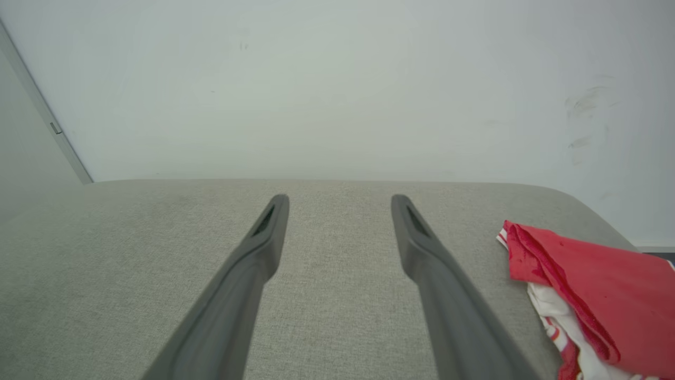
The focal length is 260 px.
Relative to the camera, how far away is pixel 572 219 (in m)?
0.371

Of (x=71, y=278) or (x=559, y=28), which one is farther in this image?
(x=559, y=28)

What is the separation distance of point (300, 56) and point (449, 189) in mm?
414

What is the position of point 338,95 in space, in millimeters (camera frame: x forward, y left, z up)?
(586, -5, 209)

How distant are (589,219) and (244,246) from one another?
503 mm

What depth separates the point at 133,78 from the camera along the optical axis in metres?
0.642

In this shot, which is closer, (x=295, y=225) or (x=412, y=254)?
(x=412, y=254)

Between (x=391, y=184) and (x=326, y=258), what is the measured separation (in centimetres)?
23.2

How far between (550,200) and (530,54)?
0.297 m

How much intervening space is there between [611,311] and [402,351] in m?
0.177

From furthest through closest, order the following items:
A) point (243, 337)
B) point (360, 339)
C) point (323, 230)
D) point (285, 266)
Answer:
point (323, 230), point (285, 266), point (360, 339), point (243, 337)

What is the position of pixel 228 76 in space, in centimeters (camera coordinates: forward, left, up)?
(60.3, 25.5, 26.0)

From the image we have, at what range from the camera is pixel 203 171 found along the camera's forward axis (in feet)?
2.461

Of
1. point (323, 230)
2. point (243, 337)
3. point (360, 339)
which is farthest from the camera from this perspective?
point (323, 230)

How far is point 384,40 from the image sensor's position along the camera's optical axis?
0.520 metres

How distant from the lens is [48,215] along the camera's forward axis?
0.467 m

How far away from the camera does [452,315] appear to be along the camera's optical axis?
6.2 cm

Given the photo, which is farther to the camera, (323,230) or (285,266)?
(323,230)

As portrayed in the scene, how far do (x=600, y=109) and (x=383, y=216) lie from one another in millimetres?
550

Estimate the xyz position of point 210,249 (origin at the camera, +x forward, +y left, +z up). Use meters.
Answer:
(0.345, 0.170, -0.084)

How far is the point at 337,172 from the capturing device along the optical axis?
682 millimetres

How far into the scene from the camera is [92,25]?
587mm

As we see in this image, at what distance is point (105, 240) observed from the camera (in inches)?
14.85
